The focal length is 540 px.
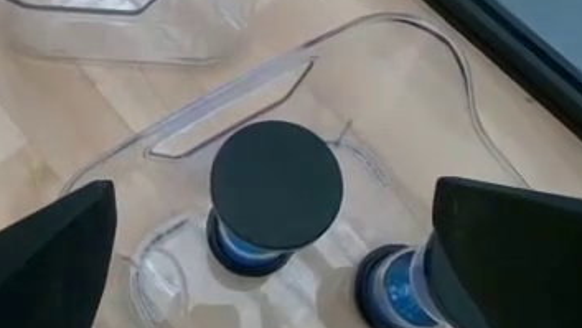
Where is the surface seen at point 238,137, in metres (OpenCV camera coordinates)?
(-0.019, -0.010, 0.191)

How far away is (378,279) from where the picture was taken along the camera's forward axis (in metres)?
0.266

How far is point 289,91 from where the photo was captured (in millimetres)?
311

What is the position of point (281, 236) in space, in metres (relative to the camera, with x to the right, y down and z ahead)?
(-0.004, 0.024, 0.184)

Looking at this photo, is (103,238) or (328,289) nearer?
(103,238)

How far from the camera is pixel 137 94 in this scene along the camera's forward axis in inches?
11.67

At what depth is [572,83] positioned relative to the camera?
321 mm

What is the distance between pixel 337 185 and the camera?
0.192 m

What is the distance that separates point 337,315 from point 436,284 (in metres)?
0.101

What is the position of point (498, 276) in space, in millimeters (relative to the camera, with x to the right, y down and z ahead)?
(34, 18, 96)

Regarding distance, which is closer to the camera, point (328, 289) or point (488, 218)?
point (488, 218)

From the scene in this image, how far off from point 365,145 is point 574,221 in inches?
8.96

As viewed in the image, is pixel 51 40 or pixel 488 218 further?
pixel 51 40

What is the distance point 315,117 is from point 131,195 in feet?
0.364

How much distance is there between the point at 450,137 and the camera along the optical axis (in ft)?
1.042

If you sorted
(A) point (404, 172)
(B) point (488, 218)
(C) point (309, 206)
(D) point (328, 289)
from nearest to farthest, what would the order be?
(B) point (488, 218)
(C) point (309, 206)
(D) point (328, 289)
(A) point (404, 172)

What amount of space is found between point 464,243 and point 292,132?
9.9 cm

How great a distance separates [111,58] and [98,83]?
0.057 ft

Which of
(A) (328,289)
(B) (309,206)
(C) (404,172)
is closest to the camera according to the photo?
(B) (309,206)

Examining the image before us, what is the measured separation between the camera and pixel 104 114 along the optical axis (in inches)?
11.41

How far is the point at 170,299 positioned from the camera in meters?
0.268

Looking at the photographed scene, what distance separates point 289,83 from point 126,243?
127 mm

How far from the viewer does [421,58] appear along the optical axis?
13.02 inches
